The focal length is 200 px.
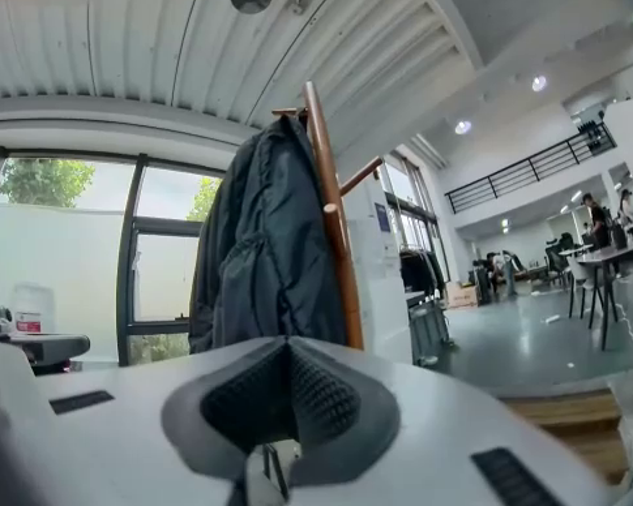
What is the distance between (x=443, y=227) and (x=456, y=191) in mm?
1662

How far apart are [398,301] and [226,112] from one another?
248.6 centimetres

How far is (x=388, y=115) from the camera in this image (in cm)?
177.2

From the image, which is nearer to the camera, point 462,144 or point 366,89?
point 366,89

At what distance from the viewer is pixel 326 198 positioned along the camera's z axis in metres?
0.302

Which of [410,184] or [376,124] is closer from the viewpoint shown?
[376,124]

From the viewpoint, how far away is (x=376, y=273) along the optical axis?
1874 mm

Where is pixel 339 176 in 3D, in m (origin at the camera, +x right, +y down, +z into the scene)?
(0.325, -1.001, 2.497)

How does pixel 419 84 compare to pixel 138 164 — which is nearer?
pixel 138 164

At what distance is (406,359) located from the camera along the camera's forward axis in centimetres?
182.0

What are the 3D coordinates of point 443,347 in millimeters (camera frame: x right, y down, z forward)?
(1666, 1240, 2292)

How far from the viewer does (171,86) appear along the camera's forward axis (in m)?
1.020

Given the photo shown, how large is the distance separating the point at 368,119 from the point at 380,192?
1.564 meters

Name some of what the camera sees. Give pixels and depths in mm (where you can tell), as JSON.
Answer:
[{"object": "backpack", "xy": [262, 245]}, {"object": "rack pole", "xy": [330, 231], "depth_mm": 254}]

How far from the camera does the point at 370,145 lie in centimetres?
204.6

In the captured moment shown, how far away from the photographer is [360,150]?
216.5 centimetres

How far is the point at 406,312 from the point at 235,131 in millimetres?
2490

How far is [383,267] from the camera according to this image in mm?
2006
